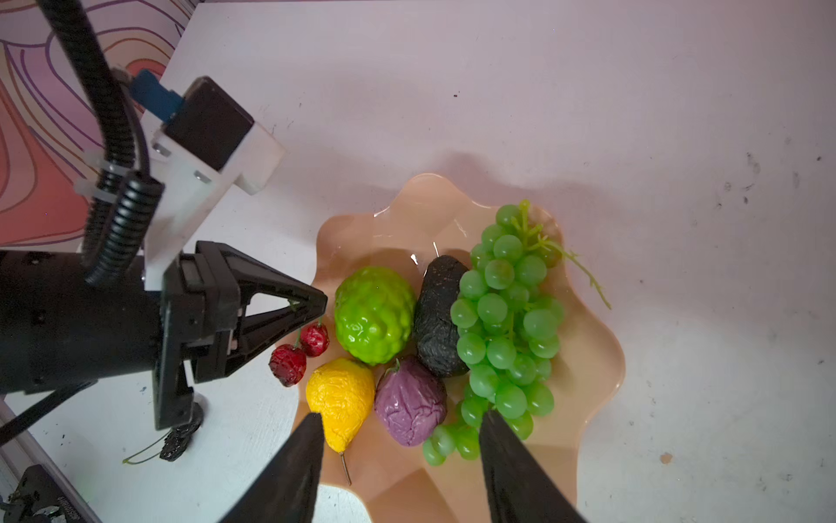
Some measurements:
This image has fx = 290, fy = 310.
Input: Is the bumpy lime-green ball less than 12 cm in width?
Options: No | Yes
Output: Yes
Input: If the robot picked up the bowl at [433, 222] and carried it over to the dark avocado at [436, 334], would it move up or down in the image?
Options: down | up
Output: down
Input: Which vertical direction in the image is the yellow fruit at [341, 384] from the bowl at [433, 222]? Answer up or down.
Options: up | down
Output: down
Input: How do I get the bowl at [433, 222] to the location of the bumpy lime-green ball at [375, 297]? Answer in camera directions: left/right, up/down, forward/back.
Options: left by 4.8 cm / down by 5.8 cm / back by 4.3 cm | right by 4.8 cm / up by 5.8 cm / back by 4.3 cm | left by 4.8 cm / up by 5.8 cm / back by 4.3 cm | right by 4.8 cm / down by 5.8 cm / back by 4.3 cm
Output: left by 4.8 cm / down by 5.8 cm / back by 4.3 cm
